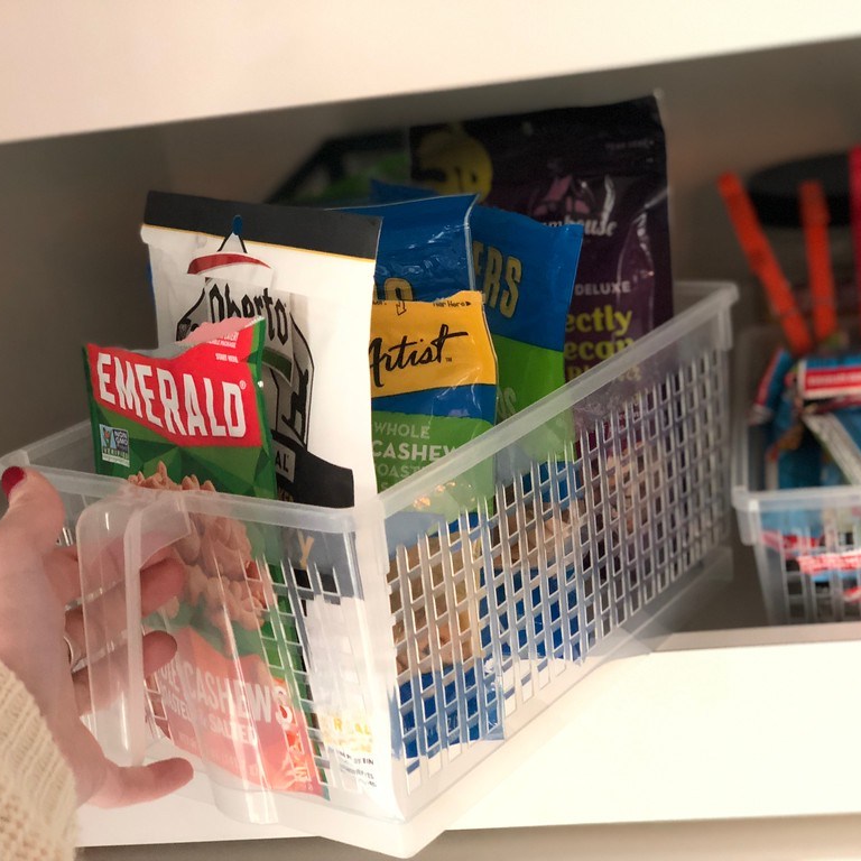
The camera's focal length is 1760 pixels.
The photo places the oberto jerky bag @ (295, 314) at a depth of 0.671 metres.
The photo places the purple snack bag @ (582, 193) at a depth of 0.842 metres.
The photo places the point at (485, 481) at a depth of 0.686 metres.
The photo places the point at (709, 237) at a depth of 1.090 metres.
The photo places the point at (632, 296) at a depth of 0.829 metres.
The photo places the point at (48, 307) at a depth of 0.933 metres.
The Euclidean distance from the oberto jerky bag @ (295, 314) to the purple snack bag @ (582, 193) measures 0.220 metres.
